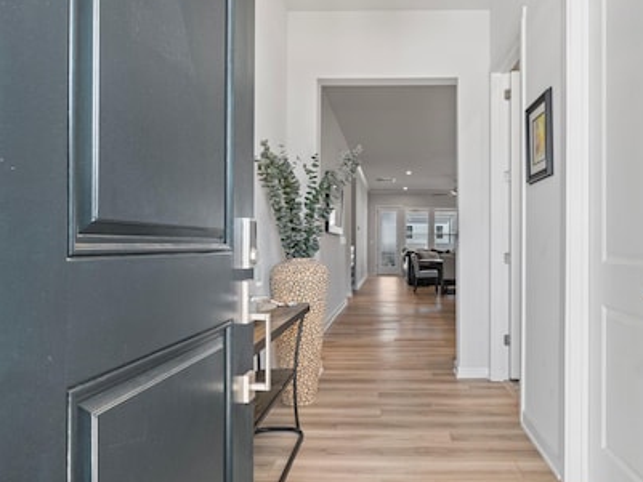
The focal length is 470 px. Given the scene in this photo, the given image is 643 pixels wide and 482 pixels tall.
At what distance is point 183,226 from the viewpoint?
87 centimetres

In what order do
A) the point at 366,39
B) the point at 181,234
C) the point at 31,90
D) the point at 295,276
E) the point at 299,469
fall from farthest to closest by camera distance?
the point at 366,39 → the point at 295,276 → the point at 299,469 → the point at 181,234 → the point at 31,90

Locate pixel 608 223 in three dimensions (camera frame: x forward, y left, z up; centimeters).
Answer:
(170, -111, 7)

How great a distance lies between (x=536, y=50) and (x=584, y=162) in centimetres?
82

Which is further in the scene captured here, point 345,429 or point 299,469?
point 345,429

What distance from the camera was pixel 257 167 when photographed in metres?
2.93

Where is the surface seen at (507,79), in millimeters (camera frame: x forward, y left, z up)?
(3363, -1388, 1203)

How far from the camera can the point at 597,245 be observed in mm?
1779

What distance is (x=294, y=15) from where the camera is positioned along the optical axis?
3.82 m

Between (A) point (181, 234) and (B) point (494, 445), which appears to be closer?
(A) point (181, 234)

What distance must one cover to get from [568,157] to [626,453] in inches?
45.8

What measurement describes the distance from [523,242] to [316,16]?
2.49 m

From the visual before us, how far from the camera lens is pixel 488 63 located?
3.57 meters

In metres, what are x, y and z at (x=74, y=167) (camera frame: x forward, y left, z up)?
(0.63, 0.30, 0.09)

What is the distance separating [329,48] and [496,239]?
2.01 meters

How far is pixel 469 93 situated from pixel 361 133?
4.23 metres

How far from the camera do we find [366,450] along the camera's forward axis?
232 cm

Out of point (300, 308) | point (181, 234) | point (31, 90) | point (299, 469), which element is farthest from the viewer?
point (300, 308)

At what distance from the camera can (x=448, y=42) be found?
3.67m

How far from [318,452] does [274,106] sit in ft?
7.62

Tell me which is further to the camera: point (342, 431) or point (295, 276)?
point (295, 276)

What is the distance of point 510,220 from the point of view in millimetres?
3380

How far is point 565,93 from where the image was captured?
1.91 metres
